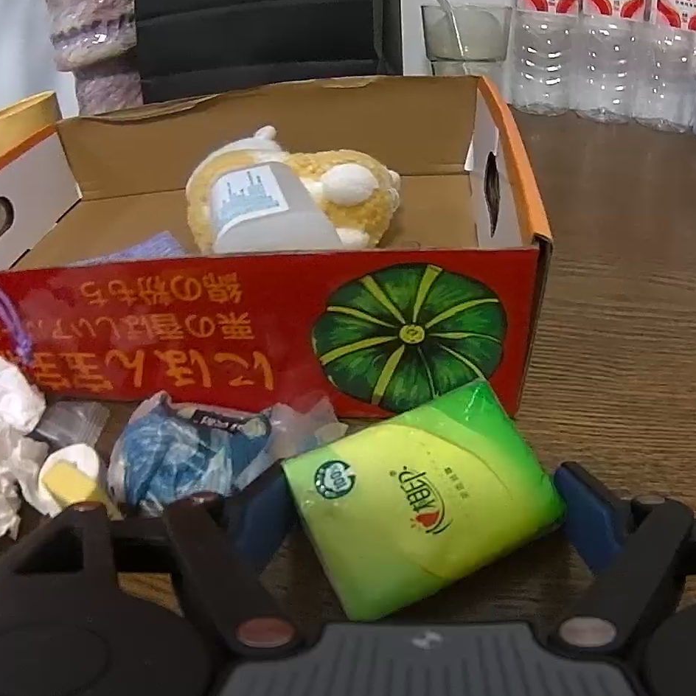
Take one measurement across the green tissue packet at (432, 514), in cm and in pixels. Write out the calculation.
True size ≈ 4.3 cm
Edges: (389, 420), (462, 577)
Apparent size = √((462 − 389)² + (577 − 420)²) = 173 px
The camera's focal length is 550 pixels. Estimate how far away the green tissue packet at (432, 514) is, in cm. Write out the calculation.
Depth = focal length × true size ÷ apparent size = 550 × 4.3 ÷ 173 = 13.7 cm
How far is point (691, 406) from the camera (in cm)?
19.7
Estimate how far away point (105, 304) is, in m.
0.158
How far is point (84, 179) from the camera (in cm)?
35.9
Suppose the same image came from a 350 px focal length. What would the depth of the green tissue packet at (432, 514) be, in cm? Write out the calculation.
Depth = focal length × true size ÷ apparent size = 350 × 4.3 ÷ 173 = 8.7 cm
